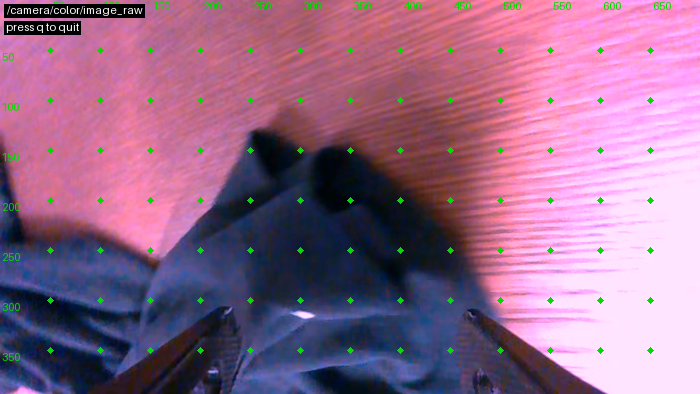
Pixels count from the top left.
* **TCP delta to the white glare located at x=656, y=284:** right by 79 mm, up by 13 mm, forward by 1 mm
